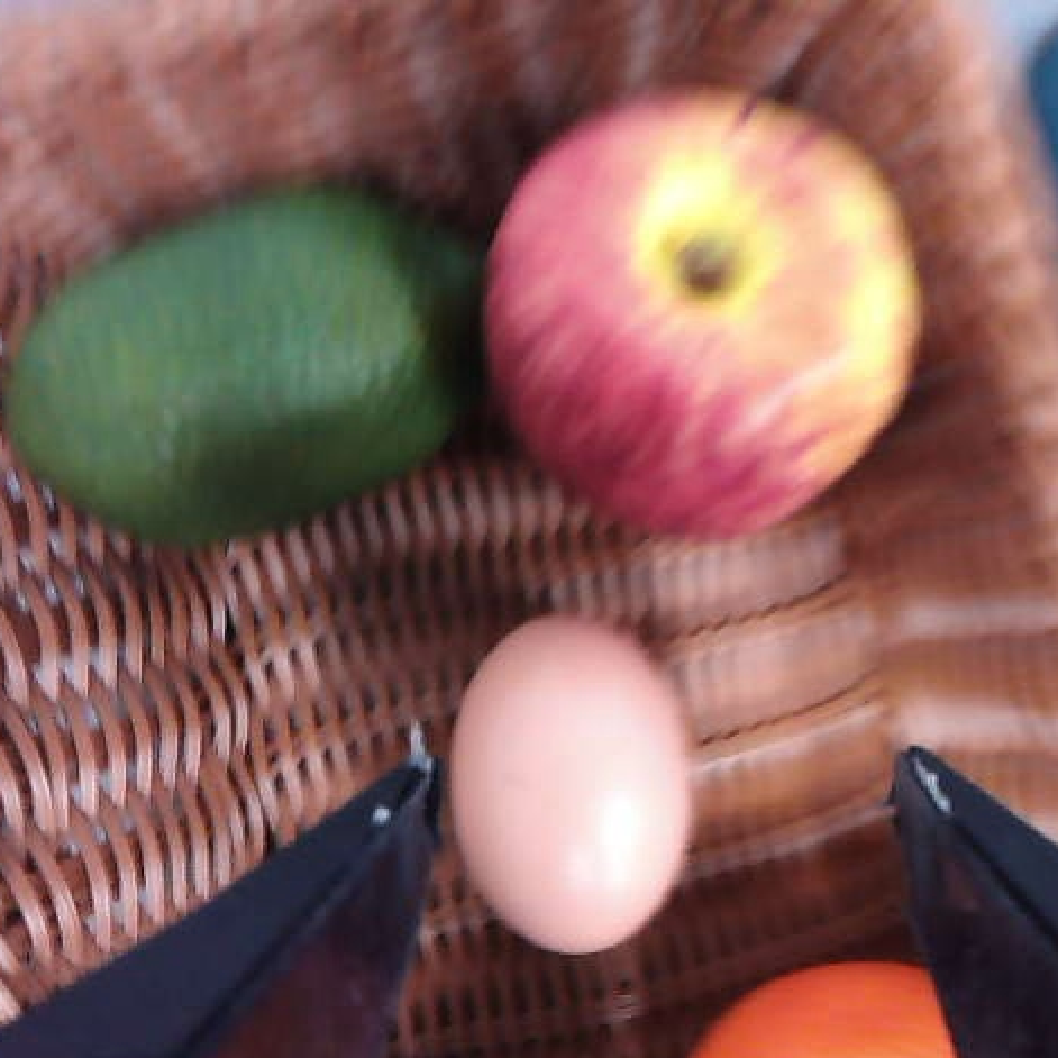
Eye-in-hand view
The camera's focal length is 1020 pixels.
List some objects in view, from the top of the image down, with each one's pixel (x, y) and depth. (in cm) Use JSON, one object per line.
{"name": "red yellow apple", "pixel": [701, 304], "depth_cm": 14.9}
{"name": "green avocado", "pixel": [263, 362], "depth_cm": 16.2}
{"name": "brown egg", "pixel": [569, 764], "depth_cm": 17.5}

